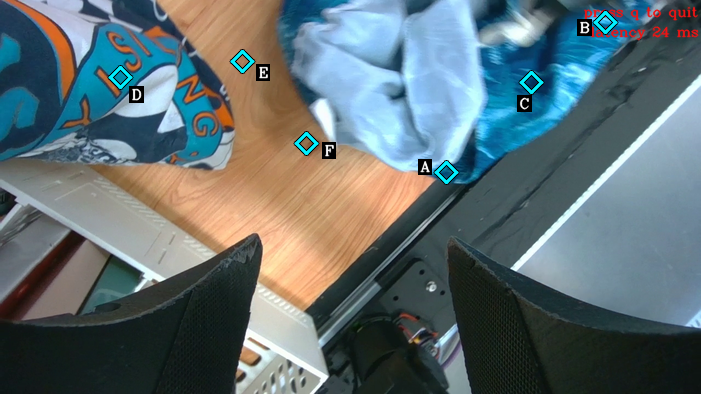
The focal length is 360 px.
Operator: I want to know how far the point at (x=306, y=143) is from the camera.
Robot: It's roughly 32.9 centimeters from the lens.
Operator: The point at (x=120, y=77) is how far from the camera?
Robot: Its depth is about 17.0 centimeters.
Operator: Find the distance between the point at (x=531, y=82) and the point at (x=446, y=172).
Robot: Around 11.5 centimeters.
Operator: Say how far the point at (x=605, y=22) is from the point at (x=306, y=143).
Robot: Somewhere around 27.4 centimeters.
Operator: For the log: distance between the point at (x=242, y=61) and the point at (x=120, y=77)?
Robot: About 14.1 centimeters.
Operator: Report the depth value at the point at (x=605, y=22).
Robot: It's 29.4 centimeters away.
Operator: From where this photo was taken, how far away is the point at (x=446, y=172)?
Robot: Its depth is about 30.9 centimeters.
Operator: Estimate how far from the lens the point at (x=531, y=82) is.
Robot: Roughly 31.9 centimeters from the viewpoint.
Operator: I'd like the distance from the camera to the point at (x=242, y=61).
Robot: 29.7 centimeters, roughly.
